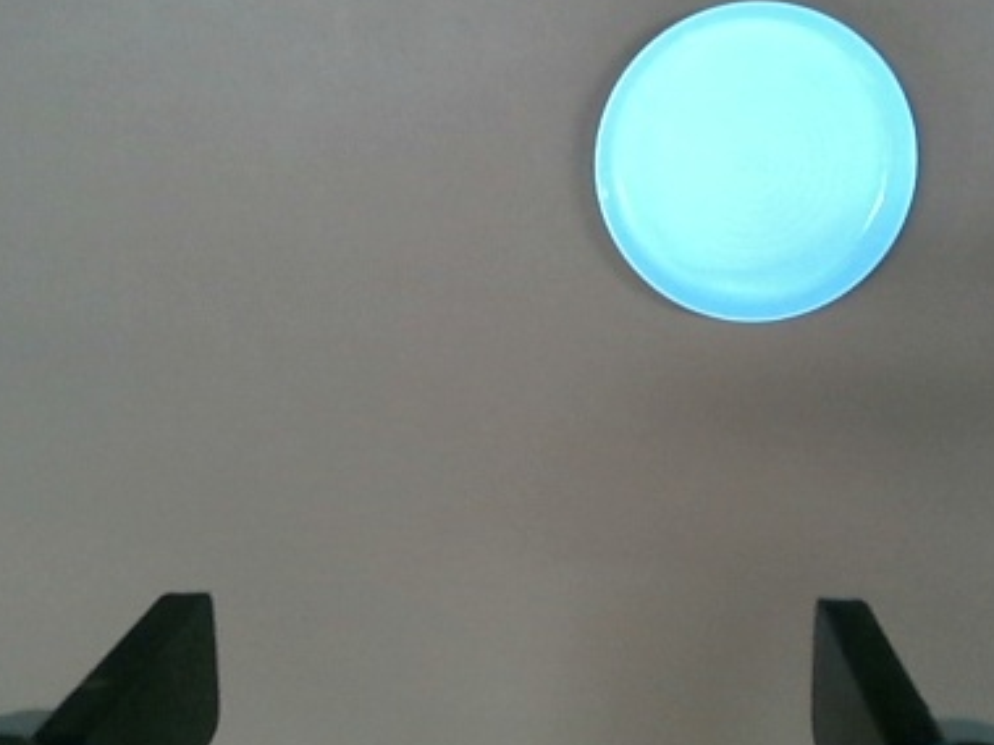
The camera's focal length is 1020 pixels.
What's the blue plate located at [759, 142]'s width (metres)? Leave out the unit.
0.184
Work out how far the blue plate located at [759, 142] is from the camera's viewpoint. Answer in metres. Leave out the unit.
0.595
